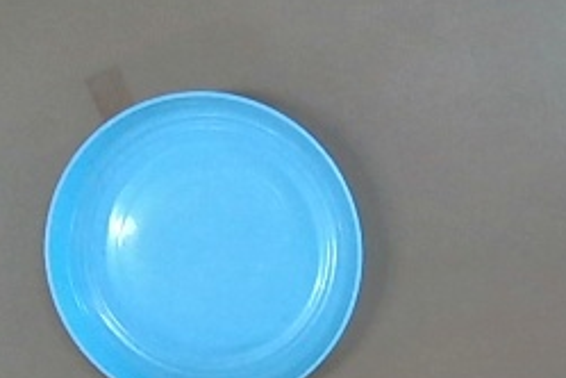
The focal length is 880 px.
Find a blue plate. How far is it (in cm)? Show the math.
Location: (205, 244)
Edge pixels: (91, 138), (318, 365)
Size in the image = √((318 − 91)² + (365 − 138)²) = 321 px
True size ≈ 19.7 cm
Distance from the camera = focal length × true size / size in the image = 880 × 19.7 / 321 = 54.0 cm
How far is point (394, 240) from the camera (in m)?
0.563
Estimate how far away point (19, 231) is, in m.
0.569
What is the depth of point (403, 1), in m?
0.542
